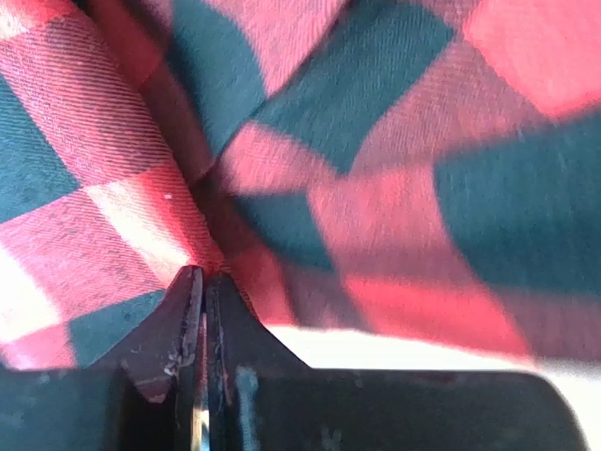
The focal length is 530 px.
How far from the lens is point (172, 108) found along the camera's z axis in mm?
149

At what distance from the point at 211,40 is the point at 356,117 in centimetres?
4.2

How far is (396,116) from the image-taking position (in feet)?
0.359

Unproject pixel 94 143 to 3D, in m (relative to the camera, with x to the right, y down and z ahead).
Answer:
(-0.053, -0.021, 0.131)

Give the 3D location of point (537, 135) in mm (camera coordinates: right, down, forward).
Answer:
(38, -15, 94)

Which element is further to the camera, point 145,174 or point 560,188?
point 145,174

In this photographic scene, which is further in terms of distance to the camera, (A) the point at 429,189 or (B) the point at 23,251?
(B) the point at 23,251

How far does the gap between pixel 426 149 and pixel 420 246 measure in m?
0.024

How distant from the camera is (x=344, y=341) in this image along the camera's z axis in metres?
0.160

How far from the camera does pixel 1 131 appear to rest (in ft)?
0.439

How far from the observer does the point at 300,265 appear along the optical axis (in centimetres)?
15.5

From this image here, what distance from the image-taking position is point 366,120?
11.4cm

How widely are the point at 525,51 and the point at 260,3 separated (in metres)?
0.054

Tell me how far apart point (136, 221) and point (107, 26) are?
0.058 meters

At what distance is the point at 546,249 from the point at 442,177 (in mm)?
22

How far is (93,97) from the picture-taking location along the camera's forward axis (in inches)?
5.07

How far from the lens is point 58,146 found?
133 mm

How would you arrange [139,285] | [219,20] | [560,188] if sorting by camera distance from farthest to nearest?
[139,285] → [219,20] → [560,188]

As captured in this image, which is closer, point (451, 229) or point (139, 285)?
point (451, 229)

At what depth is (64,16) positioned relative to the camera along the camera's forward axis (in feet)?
0.413

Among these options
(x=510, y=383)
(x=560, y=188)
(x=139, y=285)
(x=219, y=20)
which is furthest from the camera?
(x=139, y=285)

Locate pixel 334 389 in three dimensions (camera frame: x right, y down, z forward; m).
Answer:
(0.002, 0.010, 0.034)
